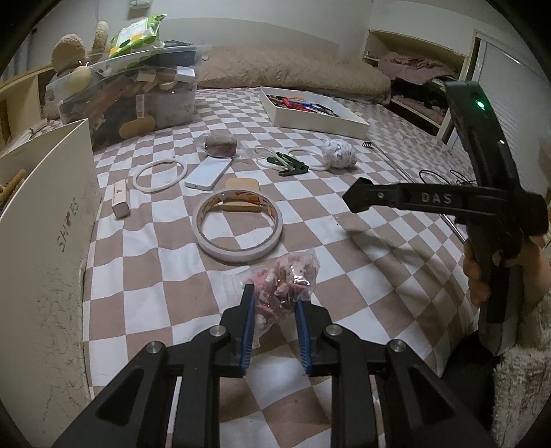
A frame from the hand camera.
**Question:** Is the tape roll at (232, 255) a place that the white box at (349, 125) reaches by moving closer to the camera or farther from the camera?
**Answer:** Closer

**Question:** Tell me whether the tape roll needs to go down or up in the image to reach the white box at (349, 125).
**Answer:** Up

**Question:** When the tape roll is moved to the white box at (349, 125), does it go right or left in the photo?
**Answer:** Right

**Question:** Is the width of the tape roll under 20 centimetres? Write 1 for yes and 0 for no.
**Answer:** 1

